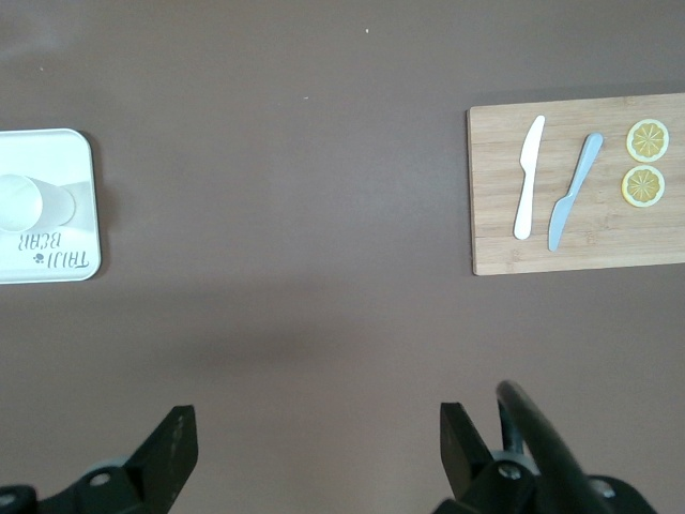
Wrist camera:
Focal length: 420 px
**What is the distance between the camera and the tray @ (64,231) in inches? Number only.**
24.0

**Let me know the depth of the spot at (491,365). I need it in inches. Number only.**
24.3

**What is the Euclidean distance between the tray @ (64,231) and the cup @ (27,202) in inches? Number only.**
2.3

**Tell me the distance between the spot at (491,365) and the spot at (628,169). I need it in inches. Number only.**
13.4

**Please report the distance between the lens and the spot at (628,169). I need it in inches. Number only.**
22.9

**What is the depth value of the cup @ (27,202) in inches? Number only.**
22.9

